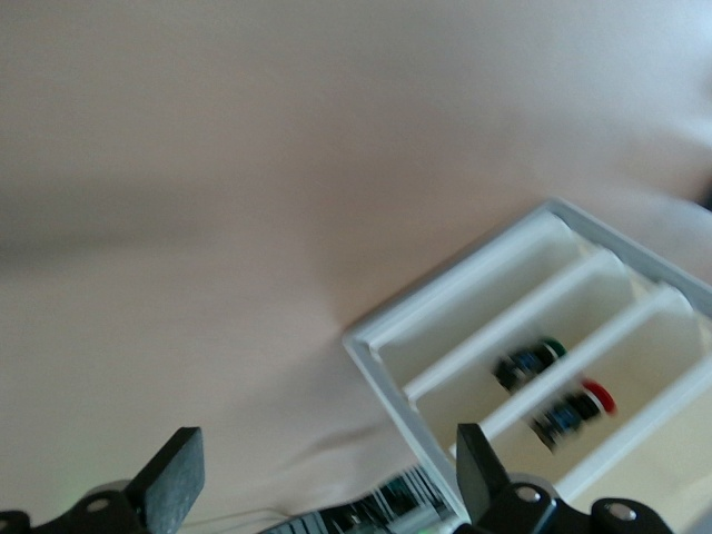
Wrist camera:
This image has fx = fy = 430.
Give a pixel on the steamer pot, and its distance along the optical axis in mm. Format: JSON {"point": null, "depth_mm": null}
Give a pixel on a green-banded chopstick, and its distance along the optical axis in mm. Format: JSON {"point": null, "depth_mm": null}
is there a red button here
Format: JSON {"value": true}
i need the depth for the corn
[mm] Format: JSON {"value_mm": null}
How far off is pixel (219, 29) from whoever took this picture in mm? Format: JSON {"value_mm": 224}
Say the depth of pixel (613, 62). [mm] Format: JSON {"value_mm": 394}
